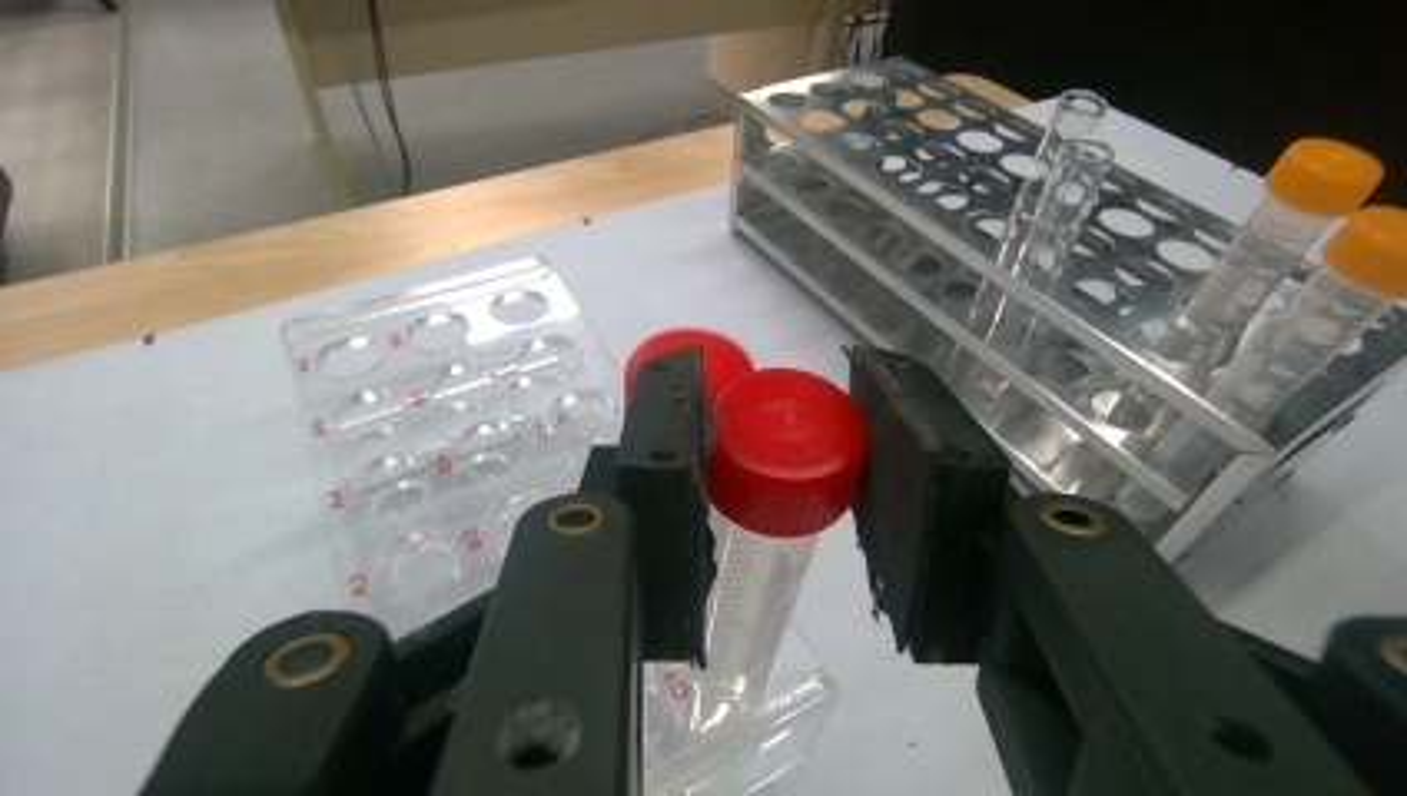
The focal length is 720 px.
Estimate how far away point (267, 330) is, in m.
0.304
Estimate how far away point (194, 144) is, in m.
1.880
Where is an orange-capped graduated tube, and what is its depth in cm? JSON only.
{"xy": [1325, 174], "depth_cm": 17.5}
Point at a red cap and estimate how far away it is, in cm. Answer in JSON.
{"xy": [788, 422], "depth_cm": 9.4}
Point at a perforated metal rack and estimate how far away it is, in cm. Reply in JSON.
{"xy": [881, 157], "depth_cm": 28.4}
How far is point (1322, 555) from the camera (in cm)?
24.7
